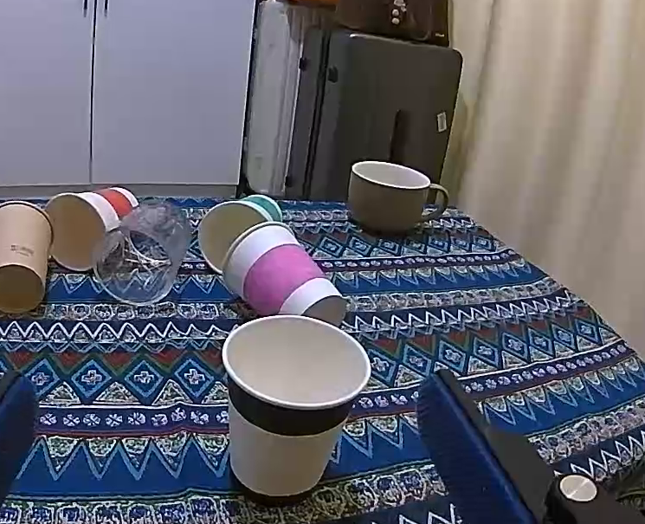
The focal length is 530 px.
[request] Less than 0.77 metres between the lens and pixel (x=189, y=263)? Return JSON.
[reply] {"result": true}
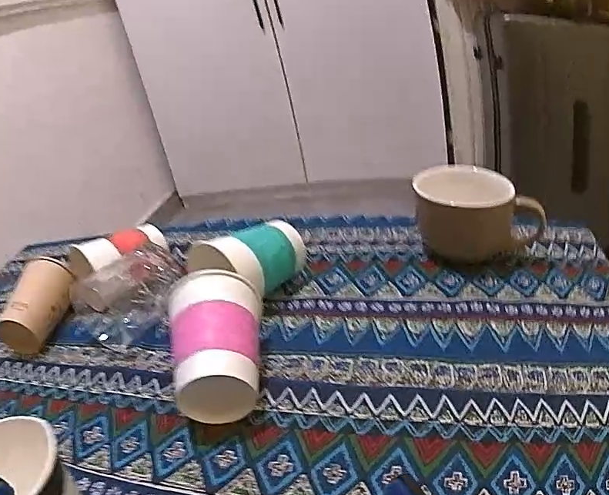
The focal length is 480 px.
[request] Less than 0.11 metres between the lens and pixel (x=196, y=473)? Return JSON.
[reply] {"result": false}
